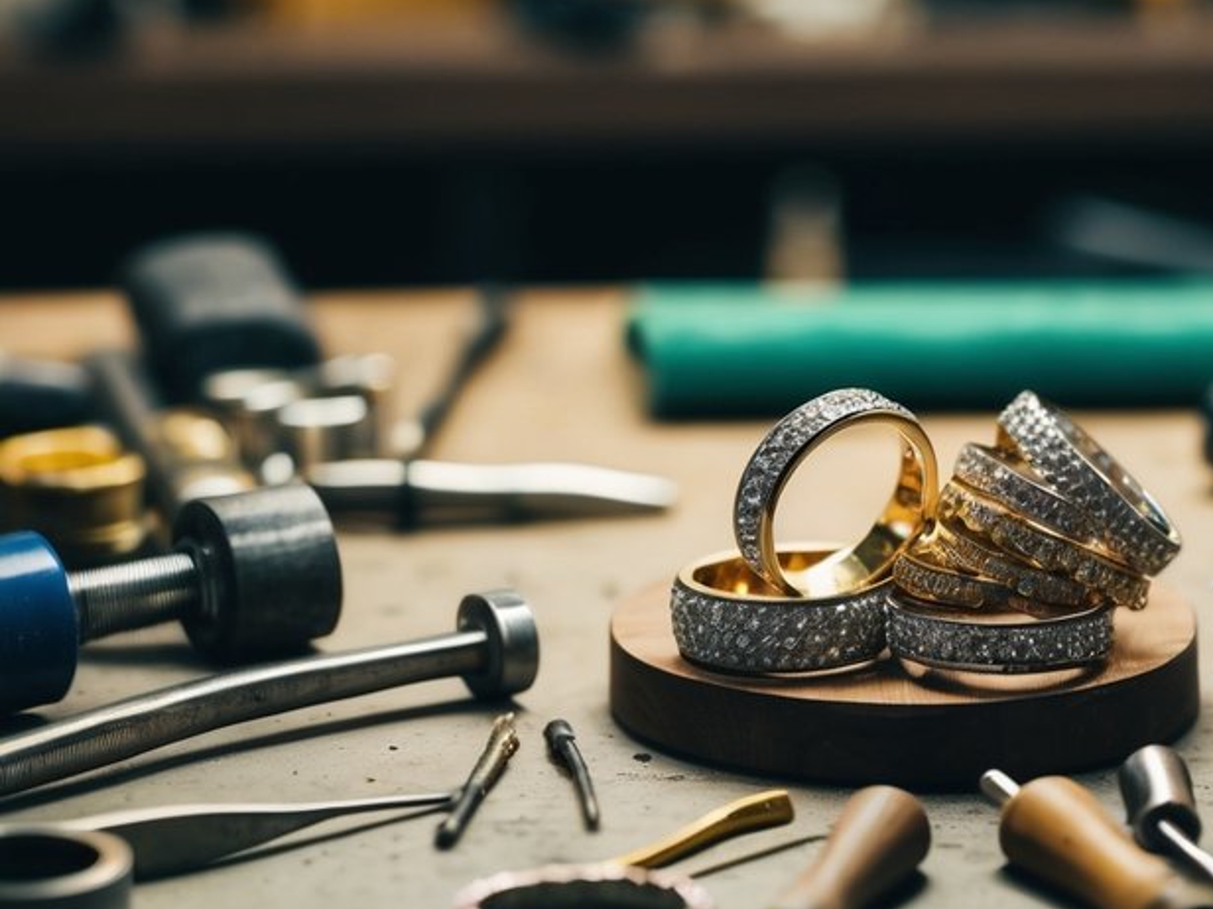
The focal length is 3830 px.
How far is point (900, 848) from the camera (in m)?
0.389
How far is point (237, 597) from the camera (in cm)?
45.1
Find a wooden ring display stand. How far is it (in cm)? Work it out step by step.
Position in the image: (908, 709)
Edge pixels: (617, 709), (1196, 705)
Span in the image = √((1196 - 617)² + (709 - 705)²) = 579 px
True span ≈ 6.4 cm
Depth = focal length · true span / span in the image = 3830 · 6.4 / 579 = 42.3 cm
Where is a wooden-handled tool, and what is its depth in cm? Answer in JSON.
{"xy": [833, 896], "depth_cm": 37.5}
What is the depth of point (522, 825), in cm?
41.0
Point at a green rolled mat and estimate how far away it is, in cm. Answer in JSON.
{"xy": [944, 343], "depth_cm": 59.0}
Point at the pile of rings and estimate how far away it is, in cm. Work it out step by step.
Position in the image: (930, 555)
Edge pixels: (670, 589), (1168, 522)
Span in the image = √((1168 - 670)² + (589 - 522)²) = 502 px
True span ≈ 5.7 cm
Depth = focal length · true span / span in the image = 3830 · 5.7 / 502 = 43.5 cm
